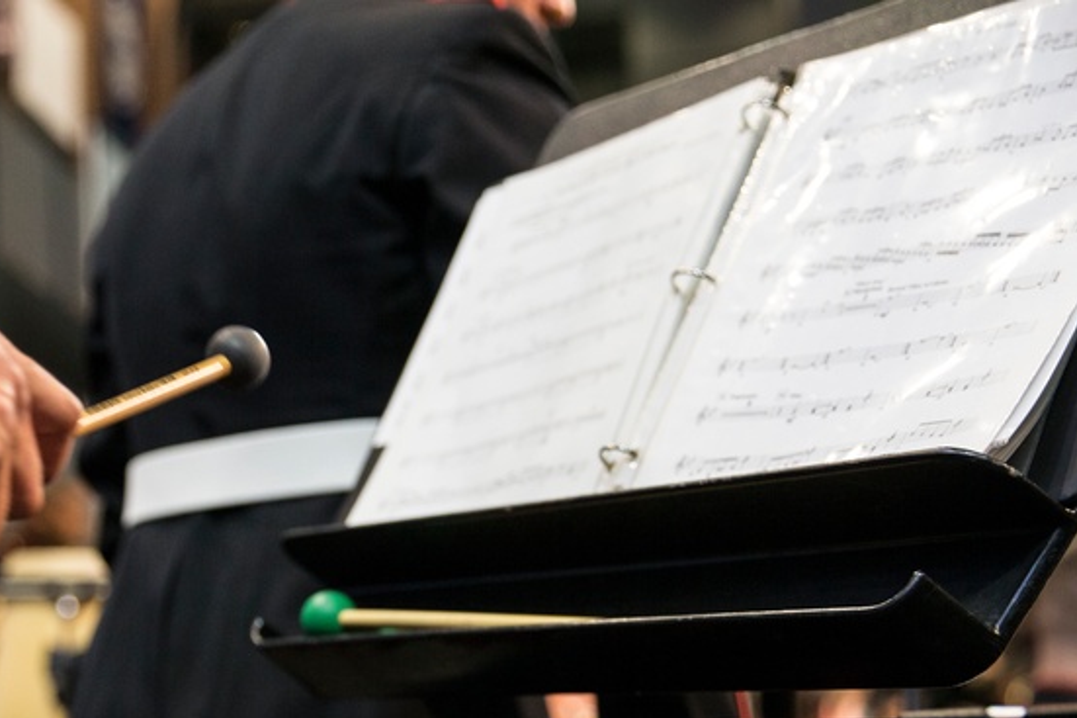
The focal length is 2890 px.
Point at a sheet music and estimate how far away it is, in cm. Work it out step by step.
Location: (556, 315)
Endpoints: (399, 519), (759, 81)
Apparent size = sqrt((759 - 399)^2 + (519 - 81)^2) = 567 px
True size ≈ 33.1 cm
Distance from the camera = focal length * true size / apparent size = 2890 * 33.1 / 567 = 168.7 cm
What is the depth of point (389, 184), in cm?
191.4
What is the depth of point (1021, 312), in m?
1.445
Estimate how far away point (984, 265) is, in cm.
147.6
